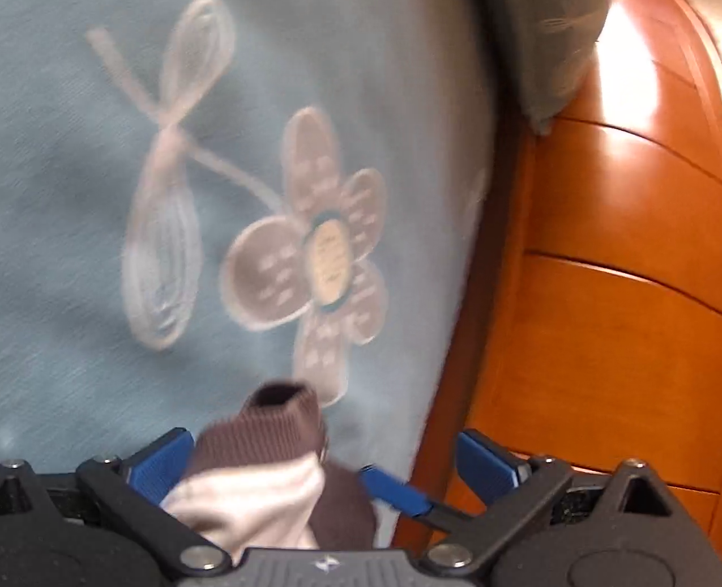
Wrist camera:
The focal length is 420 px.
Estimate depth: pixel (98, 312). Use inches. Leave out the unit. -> 4.3
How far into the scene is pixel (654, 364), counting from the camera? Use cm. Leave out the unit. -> 45.6
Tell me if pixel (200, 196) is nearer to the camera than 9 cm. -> No.
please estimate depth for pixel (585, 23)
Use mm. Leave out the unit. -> 443
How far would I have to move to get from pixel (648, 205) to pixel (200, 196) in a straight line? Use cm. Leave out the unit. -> 63.6
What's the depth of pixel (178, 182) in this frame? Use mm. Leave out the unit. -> 133
